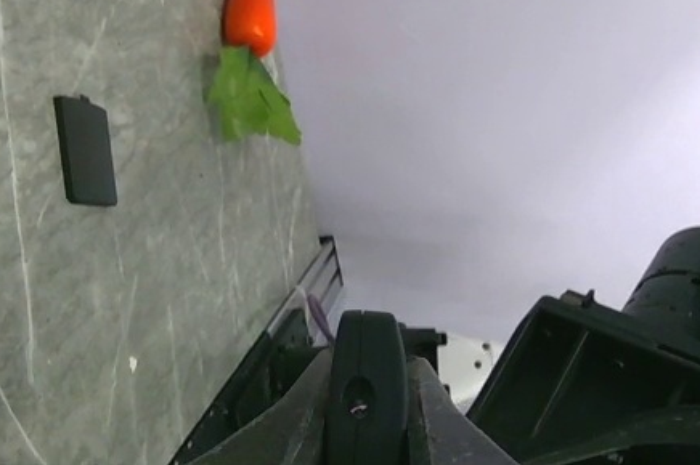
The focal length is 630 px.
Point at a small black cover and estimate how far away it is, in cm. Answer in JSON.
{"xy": [82, 129], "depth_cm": 33.7}
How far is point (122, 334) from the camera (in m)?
0.365
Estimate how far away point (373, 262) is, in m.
0.831
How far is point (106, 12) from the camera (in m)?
0.378
